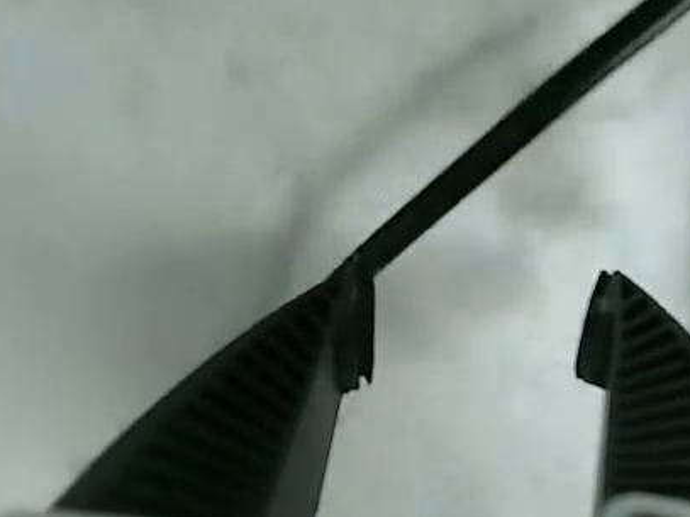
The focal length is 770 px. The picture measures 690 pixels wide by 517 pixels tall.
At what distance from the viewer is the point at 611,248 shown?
0.14 m

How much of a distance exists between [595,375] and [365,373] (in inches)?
1.50

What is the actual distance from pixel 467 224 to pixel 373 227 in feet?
0.06

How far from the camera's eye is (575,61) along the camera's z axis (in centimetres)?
12.0

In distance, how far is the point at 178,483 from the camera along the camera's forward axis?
89 millimetres

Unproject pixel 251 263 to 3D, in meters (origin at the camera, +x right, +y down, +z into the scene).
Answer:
(-0.017, 0.001, 0.146)

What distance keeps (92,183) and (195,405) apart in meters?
0.06

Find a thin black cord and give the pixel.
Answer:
[551,100]

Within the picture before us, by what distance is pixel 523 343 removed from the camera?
5.75 inches

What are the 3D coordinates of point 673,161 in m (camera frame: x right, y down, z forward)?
(0.056, -0.016, 0.127)

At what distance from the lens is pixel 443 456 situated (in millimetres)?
160

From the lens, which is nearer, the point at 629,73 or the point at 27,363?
the point at 629,73

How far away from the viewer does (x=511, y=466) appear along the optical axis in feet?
0.52

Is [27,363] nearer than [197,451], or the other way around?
[197,451]

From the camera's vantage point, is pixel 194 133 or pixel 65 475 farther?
pixel 65 475

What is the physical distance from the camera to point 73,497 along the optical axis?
0.09 m

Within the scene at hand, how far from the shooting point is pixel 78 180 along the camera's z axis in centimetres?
14.3
